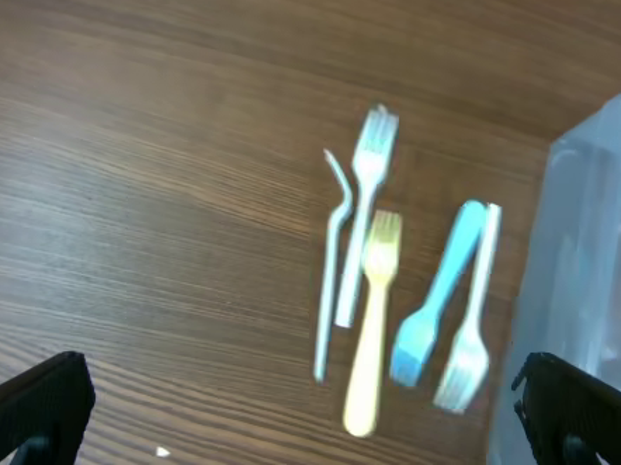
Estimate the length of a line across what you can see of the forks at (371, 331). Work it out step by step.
Physical span ≈ 16.3 cm
Endpoints: (357, 436), (388, 212)
Span in the image = √((388 - 357)² + (436 - 212)²) = 226 px
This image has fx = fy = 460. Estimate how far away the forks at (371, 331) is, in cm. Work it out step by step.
Distance = focal length · physical span / span in the image = 460 · 16.3 / 226 = 33.2 cm
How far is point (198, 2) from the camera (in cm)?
38.6
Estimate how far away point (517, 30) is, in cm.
43.8
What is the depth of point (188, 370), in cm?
30.4
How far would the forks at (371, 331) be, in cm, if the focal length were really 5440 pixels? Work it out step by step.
Distance = focal length · physical span / span in the image = 5440 · 16.3 / 226 = 392.4 cm
